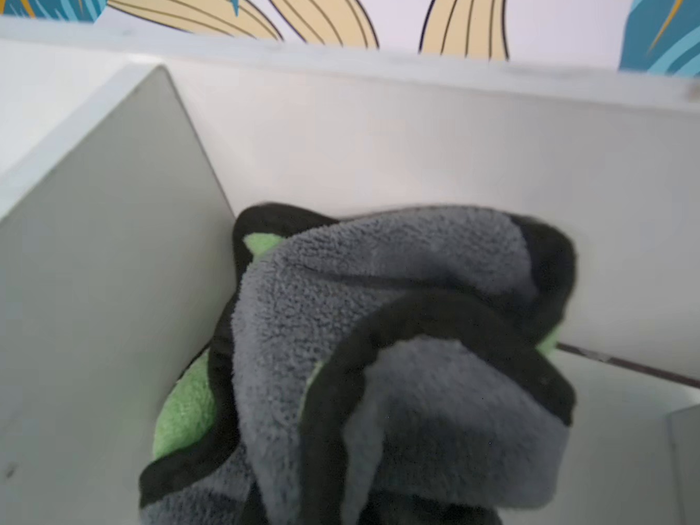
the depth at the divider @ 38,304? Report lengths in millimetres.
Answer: 69
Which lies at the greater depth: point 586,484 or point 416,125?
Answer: point 586,484
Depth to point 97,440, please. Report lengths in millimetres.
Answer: 89
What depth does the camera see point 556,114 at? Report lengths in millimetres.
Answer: 74
